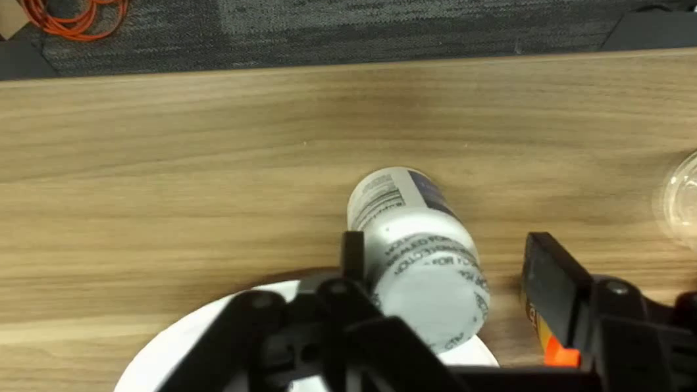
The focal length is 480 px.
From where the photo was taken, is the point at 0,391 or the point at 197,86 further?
the point at 0,391

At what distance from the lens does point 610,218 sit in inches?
9.42

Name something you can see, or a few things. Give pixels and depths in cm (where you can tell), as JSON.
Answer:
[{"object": "tabletop", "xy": [199, 170], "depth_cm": 22.5}, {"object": "plate", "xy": [160, 370]}, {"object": "white bottle", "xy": [420, 256], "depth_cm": 15.1}]

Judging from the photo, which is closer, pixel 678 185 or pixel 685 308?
pixel 685 308

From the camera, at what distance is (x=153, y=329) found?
10.00 inches

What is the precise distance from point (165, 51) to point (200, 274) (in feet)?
3.867

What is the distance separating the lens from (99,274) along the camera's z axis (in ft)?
0.795

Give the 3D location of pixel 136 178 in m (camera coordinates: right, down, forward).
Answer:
(-0.098, -0.008, 0.226)

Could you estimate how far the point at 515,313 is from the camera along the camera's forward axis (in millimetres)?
257

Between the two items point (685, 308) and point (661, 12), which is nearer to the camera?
point (685, 308)

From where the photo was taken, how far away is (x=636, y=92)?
0.218 m

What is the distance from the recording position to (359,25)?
1260mm

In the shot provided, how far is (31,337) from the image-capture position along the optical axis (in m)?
0.254

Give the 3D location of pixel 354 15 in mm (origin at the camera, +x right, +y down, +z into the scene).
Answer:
(16, -469, 1250)

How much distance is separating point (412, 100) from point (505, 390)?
0.150 m

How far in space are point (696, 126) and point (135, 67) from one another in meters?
1.320

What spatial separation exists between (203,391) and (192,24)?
1308mm

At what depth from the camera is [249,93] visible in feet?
0.703
